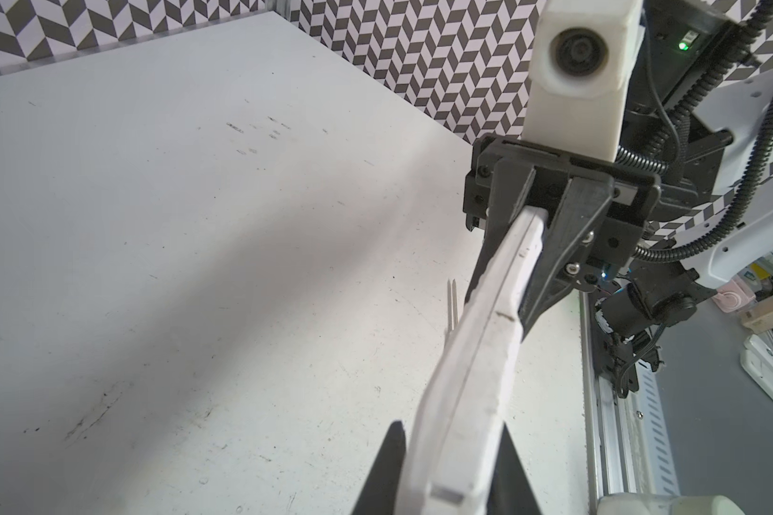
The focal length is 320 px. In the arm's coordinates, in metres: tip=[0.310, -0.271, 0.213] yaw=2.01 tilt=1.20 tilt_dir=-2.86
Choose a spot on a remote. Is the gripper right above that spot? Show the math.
Remote: at (474, 365)
Going straight down, the gripper lands at: (430, 443)
Error right in the picture ≈ -0.005 m (measured in the arm's xy plane; from this camera angle, the point appears right of the landing spot)
Error up in the picture ≈ 0.007 m
Picture right, in the arm's axes = (cos(yaw), sin(yaw)) = (cos(2.01), sin(2.01)) = (-0.425, 0.905)
Picture up, in the arm's axes = (-sin(yaw), cos(yaw)) = (-0.905, -0.425)
Move = error right · picture right + error up · picture up = -0.005 · (-0.425, 0.905) + 0.007 · (-0.905, -0.425) = (-0.004, -0.007) m
New position = tip + move = (0.310, -0.271) + (-0.004, -0.007) = (0.306, -0.278) m
Length of the move = √((-0.004)² + (-0.007)²) = 0.008 m
Lined up (within 0.02 m)? 0.008 < 0.02, so yes
